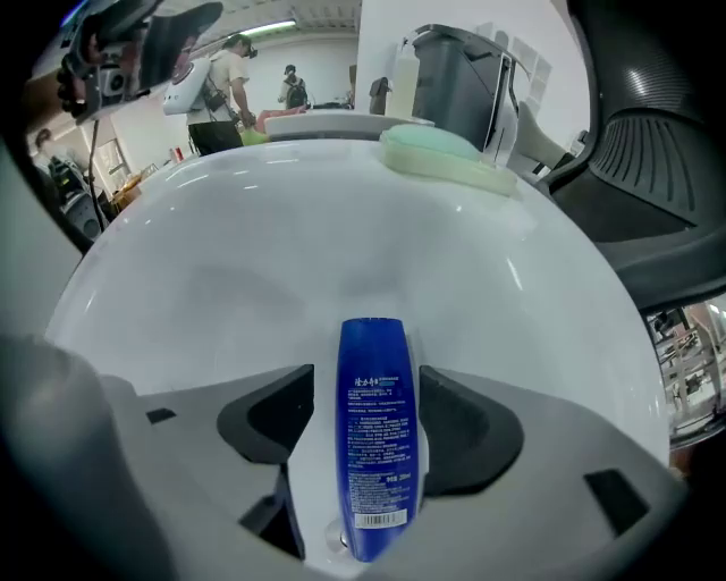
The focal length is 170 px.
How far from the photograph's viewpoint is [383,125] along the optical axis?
36.3cm

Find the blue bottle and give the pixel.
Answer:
(376, 431)

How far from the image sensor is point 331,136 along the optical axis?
1.287 ft

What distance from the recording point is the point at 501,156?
0.707m

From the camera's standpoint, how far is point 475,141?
2.164 feet

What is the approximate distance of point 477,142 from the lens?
0.663 metres

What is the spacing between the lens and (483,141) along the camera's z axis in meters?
0.649
